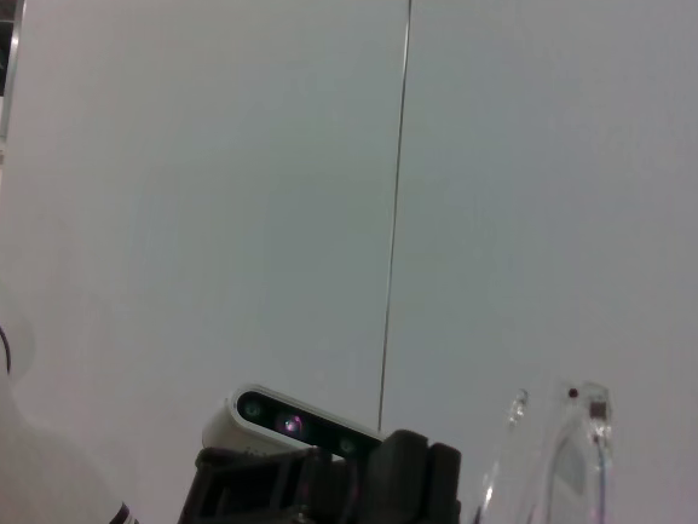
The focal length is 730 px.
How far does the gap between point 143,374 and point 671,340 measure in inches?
20.26

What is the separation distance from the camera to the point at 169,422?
71.1 centimetres

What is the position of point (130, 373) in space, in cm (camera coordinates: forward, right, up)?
(71.3, -21.1, -10.7)

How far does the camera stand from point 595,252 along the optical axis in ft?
2.376

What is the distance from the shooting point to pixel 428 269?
0.723 m

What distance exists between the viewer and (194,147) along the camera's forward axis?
0.732 metres

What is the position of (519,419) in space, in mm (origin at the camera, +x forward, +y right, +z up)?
(711, 165, -152)

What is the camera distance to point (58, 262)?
72.1cm

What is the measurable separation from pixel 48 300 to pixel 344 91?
35.4 cm

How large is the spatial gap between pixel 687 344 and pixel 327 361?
1.155ft

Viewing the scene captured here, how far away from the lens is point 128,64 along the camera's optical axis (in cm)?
73.9

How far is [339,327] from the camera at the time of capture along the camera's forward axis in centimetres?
71.8

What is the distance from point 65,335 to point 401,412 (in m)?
0.332

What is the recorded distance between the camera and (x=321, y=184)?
2.390 ft

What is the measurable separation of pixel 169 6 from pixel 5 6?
304.1 centimetres

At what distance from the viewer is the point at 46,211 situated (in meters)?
0.725

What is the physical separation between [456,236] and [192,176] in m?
0.269

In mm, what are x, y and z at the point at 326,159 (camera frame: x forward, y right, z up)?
(730, -23, 103)
